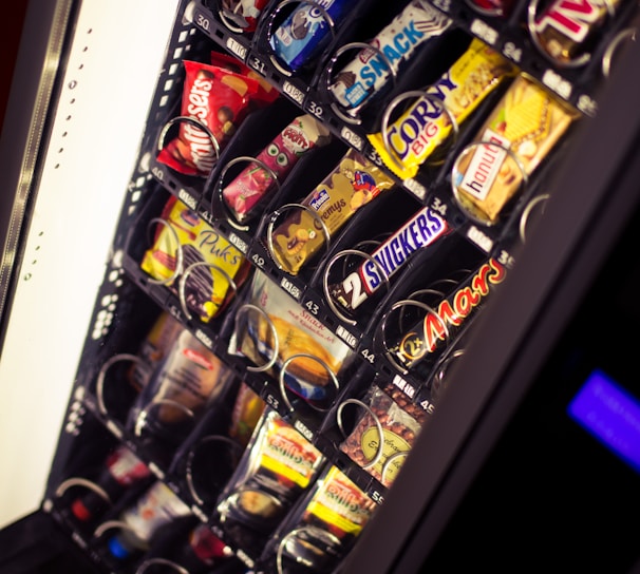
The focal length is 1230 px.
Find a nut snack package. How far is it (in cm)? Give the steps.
Pixel: (325, 210)
Opposite edges: (276, 261), (373, 164)
Span in the image = √((373 - 276)² + (261 - 164)²) = 137 px
Actual span ≈ 12.0 cm
Depth = focal length × actual span / span in the image = 1230 × 12.0 / 137 = 107.7 cm
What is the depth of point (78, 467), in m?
1.323
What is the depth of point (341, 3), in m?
1.033
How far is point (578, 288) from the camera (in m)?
0.763
